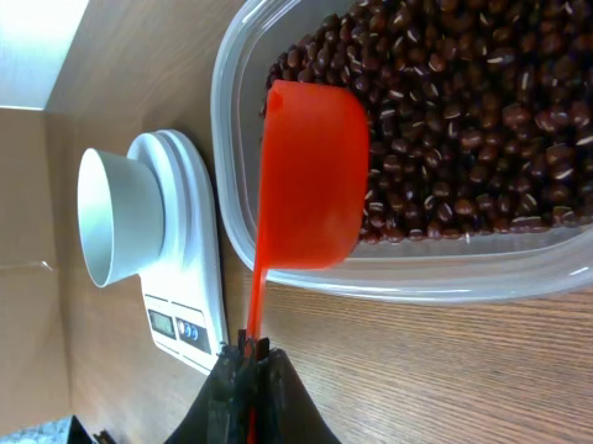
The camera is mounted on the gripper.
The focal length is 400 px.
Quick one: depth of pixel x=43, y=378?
0.977 m
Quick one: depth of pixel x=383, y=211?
0.150 m
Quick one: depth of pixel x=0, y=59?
0.747 m
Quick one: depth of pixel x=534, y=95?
0.123 m
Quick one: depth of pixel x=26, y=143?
0.995 m
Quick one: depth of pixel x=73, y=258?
0.839 m
